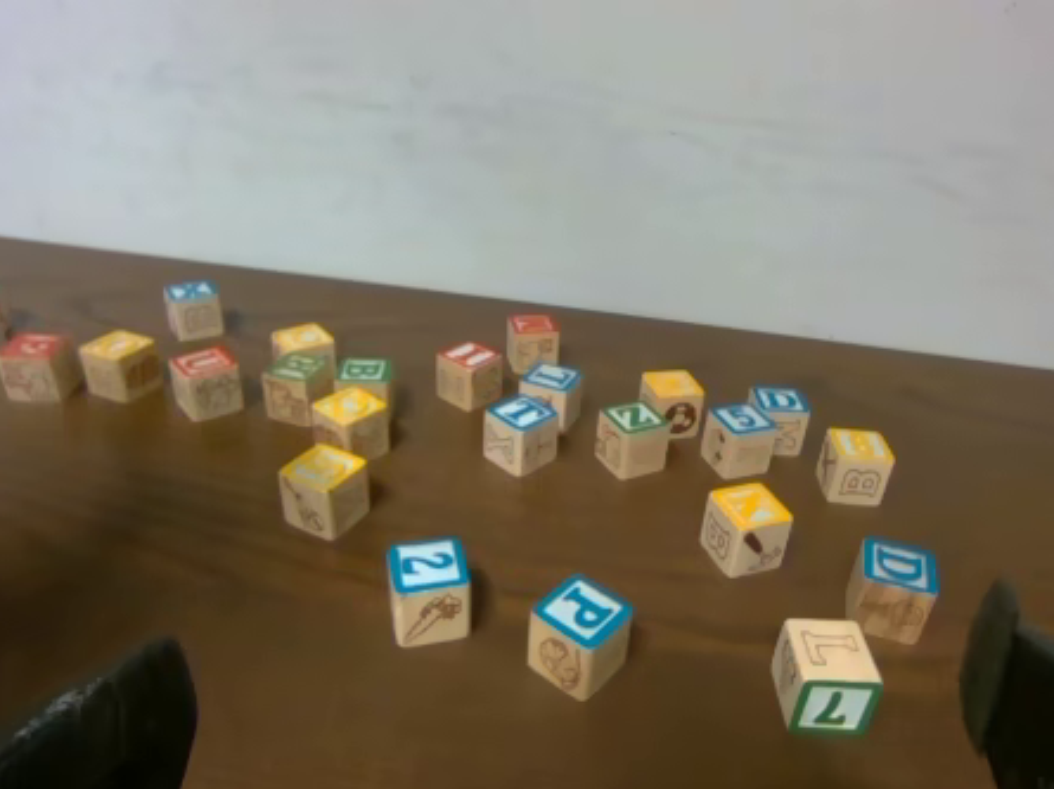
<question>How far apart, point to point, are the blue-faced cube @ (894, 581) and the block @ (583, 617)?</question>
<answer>The segment joining the blue-faced cube @ (894, 581) and the block @ (583, 617) has a length of 0.136 m.</answer>
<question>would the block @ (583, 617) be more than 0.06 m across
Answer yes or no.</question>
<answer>no</answer>
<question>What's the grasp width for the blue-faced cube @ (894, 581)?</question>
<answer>To grasp the blue-faced cube @ (894, 581), the gripper must open about 0.034 m.</answer>
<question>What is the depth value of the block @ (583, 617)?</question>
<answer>The camera depth at the block @ (583, 617) is 0.293 m.</answer>
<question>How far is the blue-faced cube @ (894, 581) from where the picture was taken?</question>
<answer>From the look of it, the blue-faced cube @ (894, 581) is 0.325 m from the camera.</answer>
